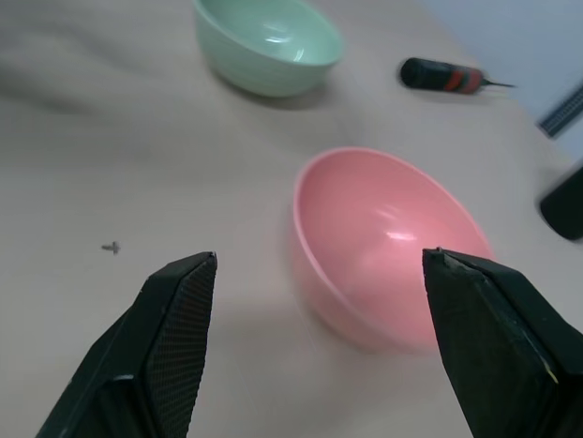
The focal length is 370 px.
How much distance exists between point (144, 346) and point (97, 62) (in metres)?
0.29

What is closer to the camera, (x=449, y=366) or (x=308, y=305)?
(x=449, y=366)

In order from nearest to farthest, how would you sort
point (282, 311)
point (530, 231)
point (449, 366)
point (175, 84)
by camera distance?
1. point (449, 366)
2. point (282, 311)
3. point (175, 84)
4. point (530, 231)

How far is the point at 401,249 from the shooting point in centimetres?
28.1

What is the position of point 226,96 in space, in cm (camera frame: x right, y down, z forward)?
(-5.6, -10.6, 31.7)

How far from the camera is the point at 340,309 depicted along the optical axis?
0.18 metres

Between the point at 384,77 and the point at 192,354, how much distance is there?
46.2 cm

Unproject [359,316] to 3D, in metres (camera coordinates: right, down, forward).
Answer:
(0.032, 0.045, 0.172)

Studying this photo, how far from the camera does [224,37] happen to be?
0.865ft

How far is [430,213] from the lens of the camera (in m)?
0.27

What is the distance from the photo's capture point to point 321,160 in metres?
0.23

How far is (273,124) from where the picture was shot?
31.9 centimetres

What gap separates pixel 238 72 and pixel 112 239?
0.16 m

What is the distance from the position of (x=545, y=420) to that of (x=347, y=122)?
13.09 inches

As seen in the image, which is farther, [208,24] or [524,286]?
[208,24]

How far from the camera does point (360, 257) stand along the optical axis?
26.3cm

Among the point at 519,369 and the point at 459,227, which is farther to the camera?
the point at 459,227

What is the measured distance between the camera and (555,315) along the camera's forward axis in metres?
0.06

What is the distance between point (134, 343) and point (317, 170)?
0.18m

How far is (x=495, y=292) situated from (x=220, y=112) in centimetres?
27.0

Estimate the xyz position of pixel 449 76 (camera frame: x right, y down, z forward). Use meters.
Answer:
(0.199, -0.180, 0.465)

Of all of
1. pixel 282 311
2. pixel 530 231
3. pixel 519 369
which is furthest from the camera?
pixel 530 231

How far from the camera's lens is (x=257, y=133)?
0.997 ft
